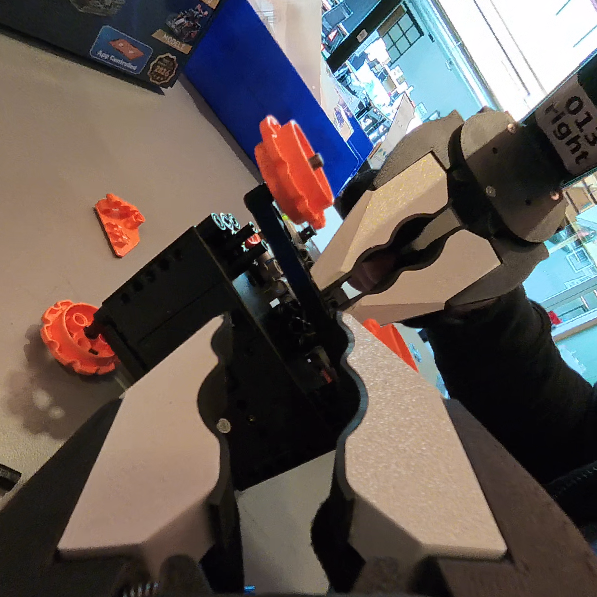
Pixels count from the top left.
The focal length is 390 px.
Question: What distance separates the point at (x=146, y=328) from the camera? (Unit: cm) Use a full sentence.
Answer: In camera coordinates, the point at (x=146, y=328) has a depth of 16.0 cm.

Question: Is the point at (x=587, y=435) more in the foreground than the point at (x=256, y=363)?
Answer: Nope

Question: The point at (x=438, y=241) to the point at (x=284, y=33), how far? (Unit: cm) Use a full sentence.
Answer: The estimated distance from the point at (x=284, y=33) to the point at (x=438, y=241) is 36.7 cm.

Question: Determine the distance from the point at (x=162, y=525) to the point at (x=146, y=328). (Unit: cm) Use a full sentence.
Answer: Taking depth into account, the point at (x=162, y=525) and the point at (x=146, y=328) are 11.2 cm apart.

